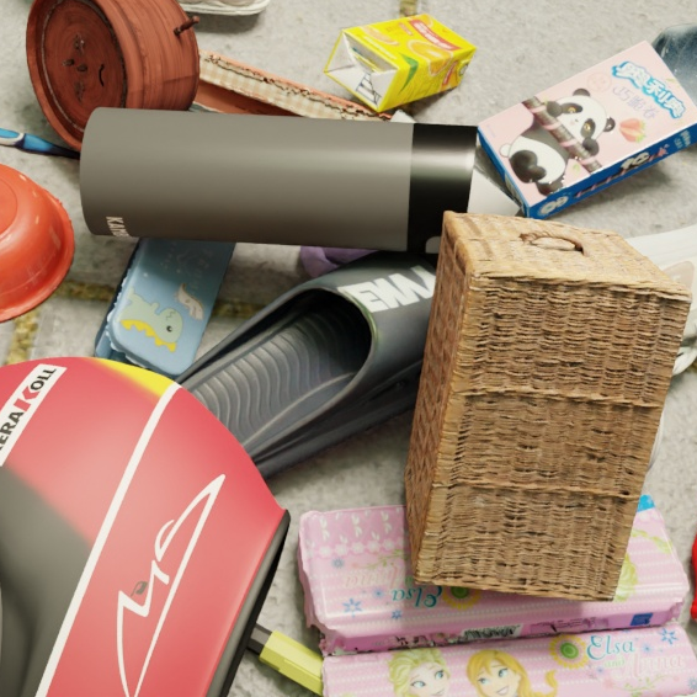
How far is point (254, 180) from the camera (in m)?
0.678
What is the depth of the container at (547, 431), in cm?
62.9
